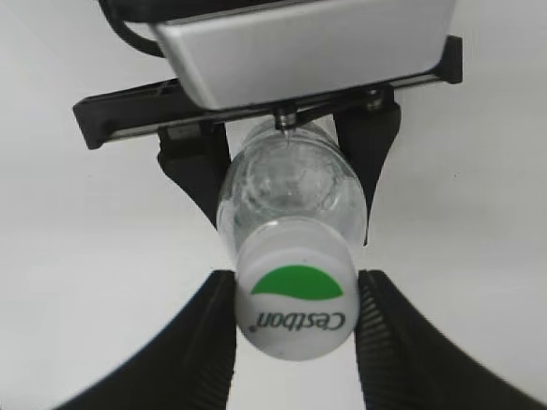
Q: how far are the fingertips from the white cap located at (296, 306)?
11 mm

